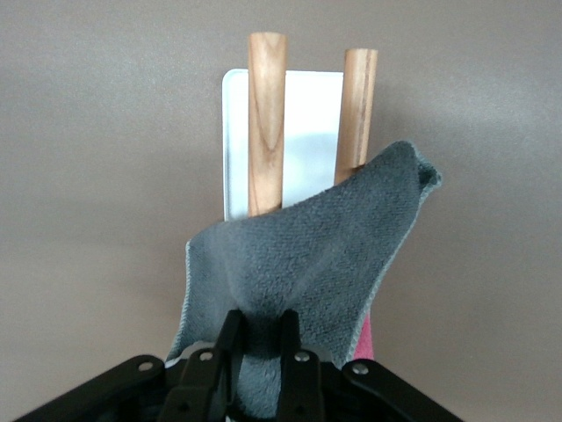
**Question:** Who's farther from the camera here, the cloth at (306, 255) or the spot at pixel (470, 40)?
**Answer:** The spot at pixel (470, 40)

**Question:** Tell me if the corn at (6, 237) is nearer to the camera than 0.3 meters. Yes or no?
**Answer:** I can't find the corn in this picture.

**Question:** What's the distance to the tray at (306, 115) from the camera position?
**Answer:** Around 0.256 meters

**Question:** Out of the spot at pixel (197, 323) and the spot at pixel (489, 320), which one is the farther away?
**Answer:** The spot at pixel (489, 320)

